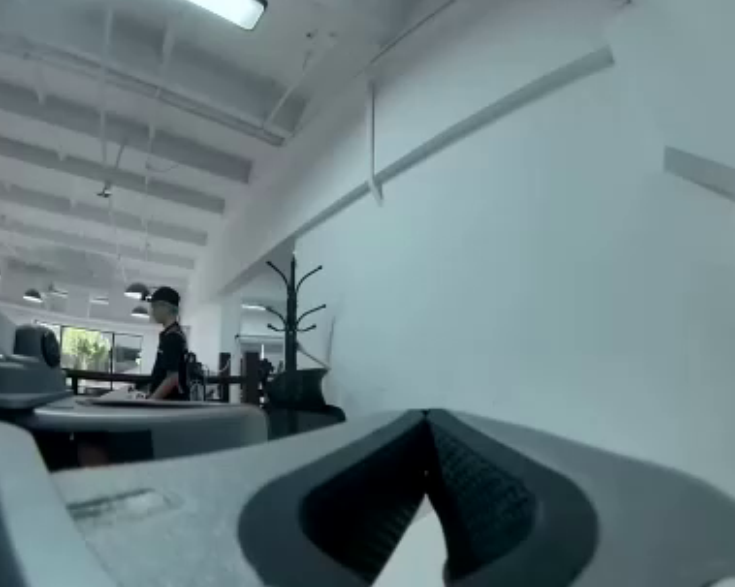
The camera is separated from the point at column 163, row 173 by 4.033m.
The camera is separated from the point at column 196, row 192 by 4.684m.
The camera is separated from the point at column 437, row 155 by 1.347m.
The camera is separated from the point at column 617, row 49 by 0.529m.
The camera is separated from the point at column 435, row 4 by 1.398m.
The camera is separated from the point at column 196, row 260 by 6.376m.
